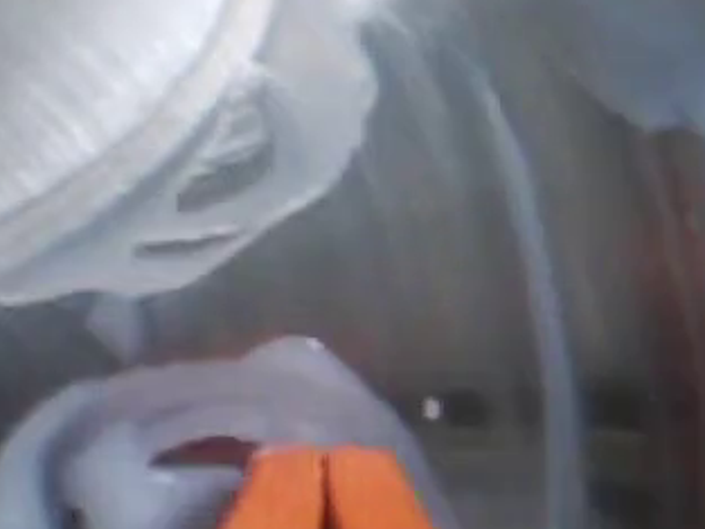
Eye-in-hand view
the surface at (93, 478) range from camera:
4.6 inches
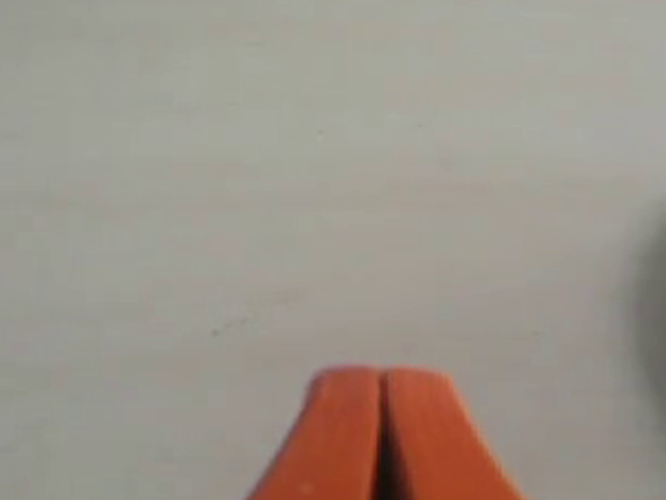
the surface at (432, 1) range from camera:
22.5 inches
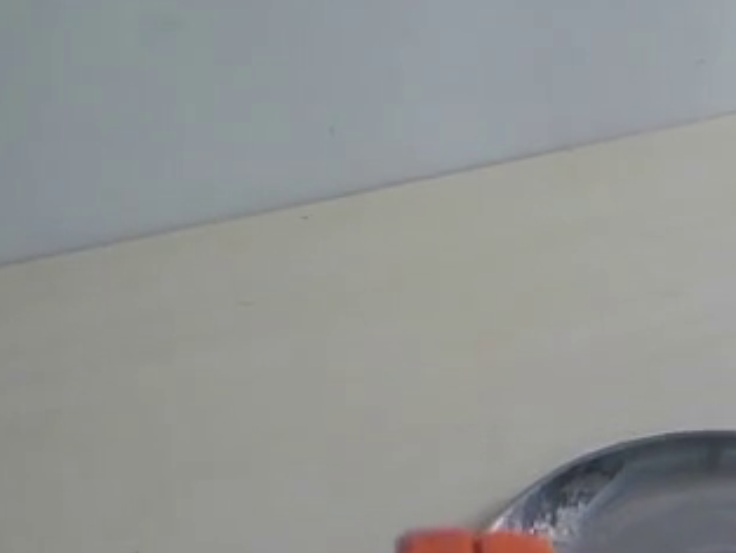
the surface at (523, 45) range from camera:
26.7 inches
